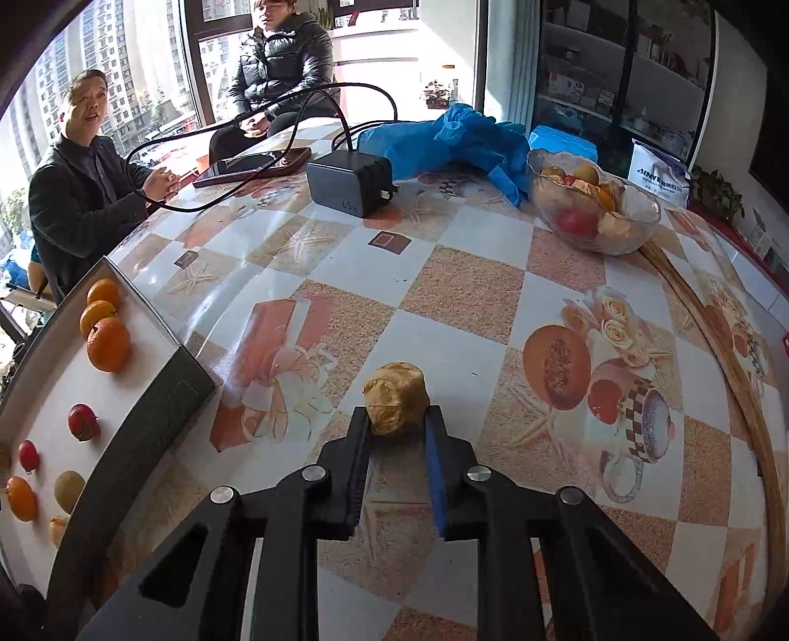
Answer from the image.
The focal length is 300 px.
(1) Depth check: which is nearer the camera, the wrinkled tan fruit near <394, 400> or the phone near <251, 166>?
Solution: wrinkled tan fruit
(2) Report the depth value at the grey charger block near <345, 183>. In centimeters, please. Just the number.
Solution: 20.8
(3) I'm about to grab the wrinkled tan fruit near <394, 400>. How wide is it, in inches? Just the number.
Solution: 1.0
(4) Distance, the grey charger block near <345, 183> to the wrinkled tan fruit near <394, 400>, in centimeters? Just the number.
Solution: 17.4
